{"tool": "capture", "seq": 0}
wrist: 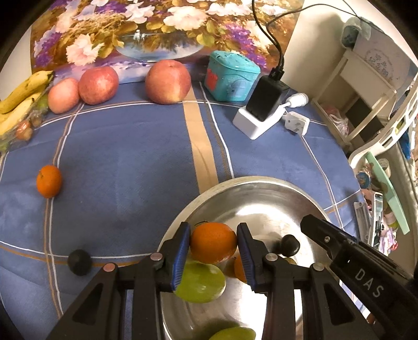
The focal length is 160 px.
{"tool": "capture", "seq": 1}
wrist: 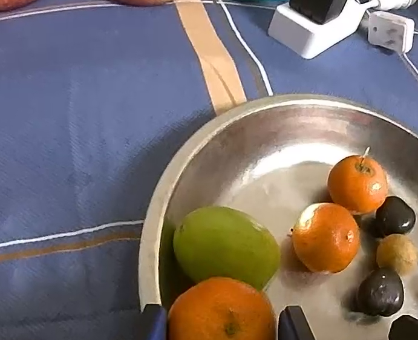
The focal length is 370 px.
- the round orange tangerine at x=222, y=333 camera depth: 0.10 meters
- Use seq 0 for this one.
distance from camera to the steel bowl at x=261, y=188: 0.17 meters
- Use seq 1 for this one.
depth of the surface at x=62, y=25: 0.28 meters
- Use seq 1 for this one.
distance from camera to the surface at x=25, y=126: 0.21 meters
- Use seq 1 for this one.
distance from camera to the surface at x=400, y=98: 0.30 meters
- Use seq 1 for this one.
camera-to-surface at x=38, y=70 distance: 0.24 meters
